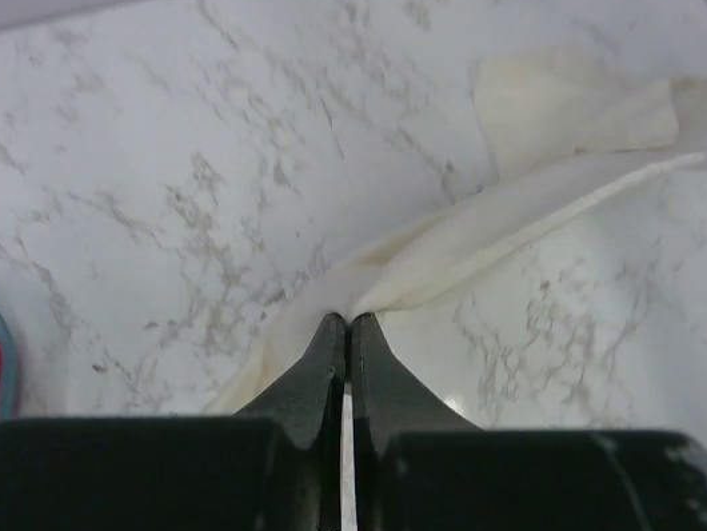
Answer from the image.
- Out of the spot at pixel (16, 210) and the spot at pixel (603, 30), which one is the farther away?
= spot at pixel (603, 30)
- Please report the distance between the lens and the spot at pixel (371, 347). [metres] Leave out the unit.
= 0.115
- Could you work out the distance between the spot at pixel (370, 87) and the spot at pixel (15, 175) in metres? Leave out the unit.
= 0.405
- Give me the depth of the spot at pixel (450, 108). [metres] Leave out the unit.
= 0.603
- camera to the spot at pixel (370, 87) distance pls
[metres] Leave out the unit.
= 0.606
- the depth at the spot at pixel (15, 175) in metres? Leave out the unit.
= 0.564
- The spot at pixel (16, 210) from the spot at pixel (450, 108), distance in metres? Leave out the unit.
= 0.489
